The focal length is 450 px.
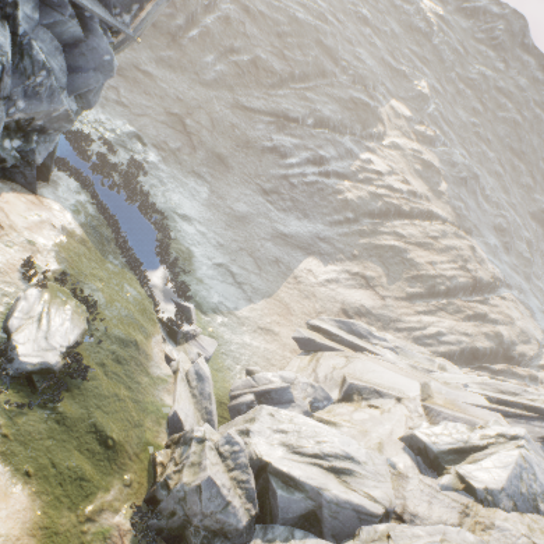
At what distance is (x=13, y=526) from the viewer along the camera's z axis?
8.56 metres

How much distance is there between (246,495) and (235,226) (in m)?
21.1

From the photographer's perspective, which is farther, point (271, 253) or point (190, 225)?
point (271, 253)

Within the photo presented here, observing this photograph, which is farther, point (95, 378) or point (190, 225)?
point (190, 225)

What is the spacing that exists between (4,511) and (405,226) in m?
41.3

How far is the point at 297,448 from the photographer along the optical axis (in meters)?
15.8

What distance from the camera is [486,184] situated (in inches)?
2832

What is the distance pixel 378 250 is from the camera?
131ft

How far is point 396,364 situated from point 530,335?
24.2 metres

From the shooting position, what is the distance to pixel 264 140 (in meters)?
39.2

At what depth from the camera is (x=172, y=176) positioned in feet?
97.8

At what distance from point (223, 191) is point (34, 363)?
2364 centimetres

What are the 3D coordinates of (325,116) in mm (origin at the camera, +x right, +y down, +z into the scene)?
(5351, -15423, 47068)

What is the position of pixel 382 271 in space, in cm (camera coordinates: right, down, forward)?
(944, 11, 3864)

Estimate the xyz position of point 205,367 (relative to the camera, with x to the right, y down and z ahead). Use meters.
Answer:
(-2.90, 4.22, 19.03)

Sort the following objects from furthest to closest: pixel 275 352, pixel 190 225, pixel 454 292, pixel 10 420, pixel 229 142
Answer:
pixel 454 292 → pixel 229 142 → pixel 190 225 → pixel 275 352 → pixel 10 420

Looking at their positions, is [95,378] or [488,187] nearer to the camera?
[95,378]

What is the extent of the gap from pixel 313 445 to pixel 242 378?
20.0 ft

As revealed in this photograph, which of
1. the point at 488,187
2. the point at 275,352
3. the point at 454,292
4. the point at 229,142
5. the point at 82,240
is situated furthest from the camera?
the point at 488,187

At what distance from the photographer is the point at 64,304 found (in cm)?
1383

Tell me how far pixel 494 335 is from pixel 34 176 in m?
37.0

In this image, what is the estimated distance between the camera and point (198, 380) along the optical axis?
59.9 ft

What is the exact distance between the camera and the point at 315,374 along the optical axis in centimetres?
2437
